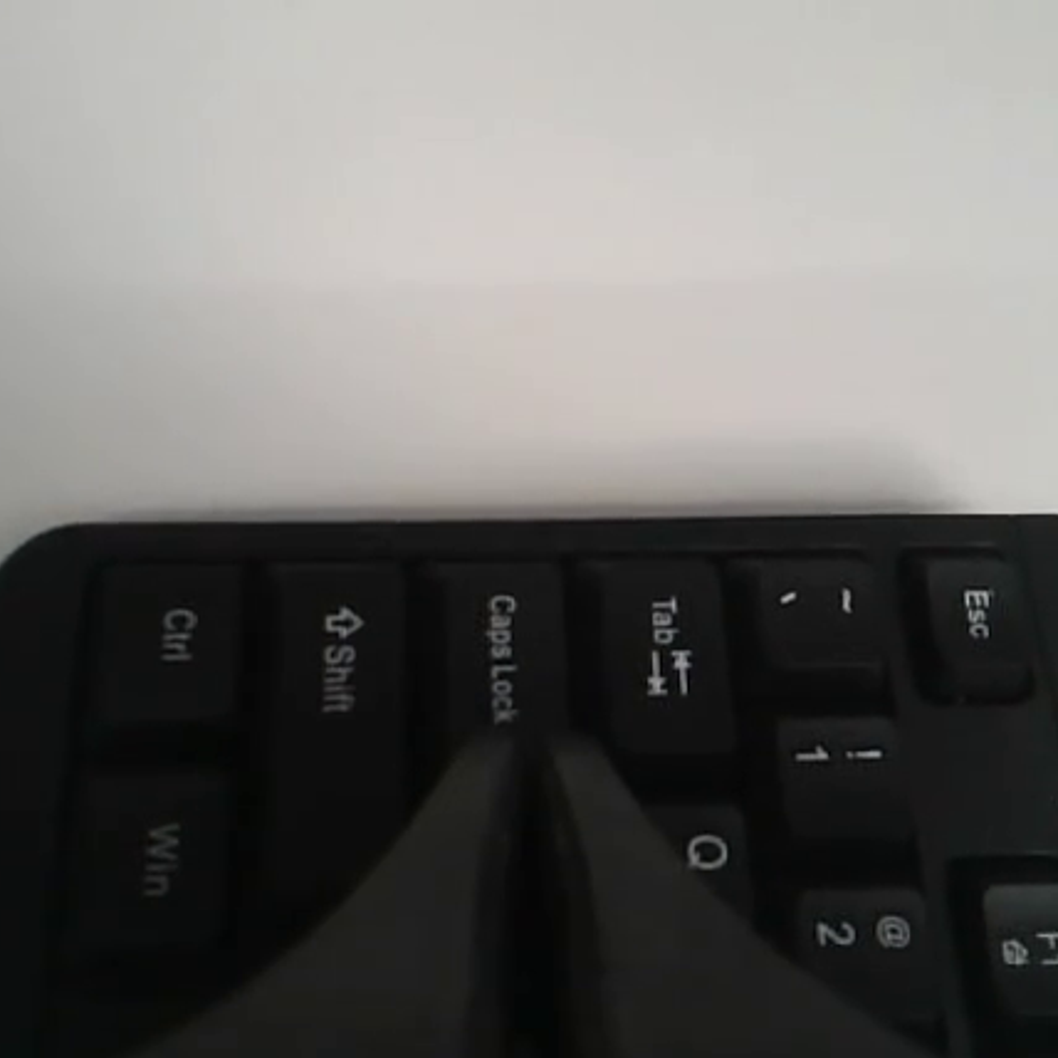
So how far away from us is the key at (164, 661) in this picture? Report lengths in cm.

approximately 14.0 centimetres

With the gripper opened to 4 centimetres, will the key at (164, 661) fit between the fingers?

yes

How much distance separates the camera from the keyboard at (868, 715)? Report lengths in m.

approximately 0.143 metres

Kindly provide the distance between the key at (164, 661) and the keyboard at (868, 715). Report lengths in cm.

approximately 8.2 centimetres

